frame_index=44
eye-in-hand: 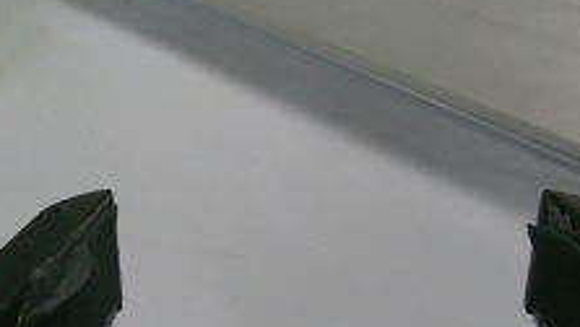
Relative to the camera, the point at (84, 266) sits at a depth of 8 cm.
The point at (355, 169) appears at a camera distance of 30 cm.
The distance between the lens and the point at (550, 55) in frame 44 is 32 cm.
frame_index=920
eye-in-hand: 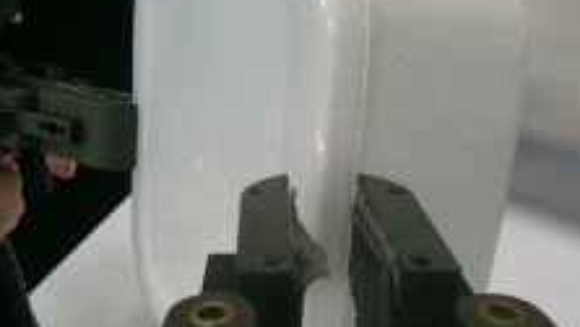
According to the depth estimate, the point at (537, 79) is 34 cm from the camera.
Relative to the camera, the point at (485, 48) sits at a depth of 13 cm.
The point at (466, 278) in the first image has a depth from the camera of 26 cm.
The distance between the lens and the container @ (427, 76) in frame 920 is 11 cm.
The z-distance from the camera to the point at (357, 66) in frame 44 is 34 cm.
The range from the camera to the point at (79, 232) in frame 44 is 8 cm.
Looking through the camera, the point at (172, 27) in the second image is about 17 cm away.
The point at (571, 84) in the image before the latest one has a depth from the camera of 31 cm.
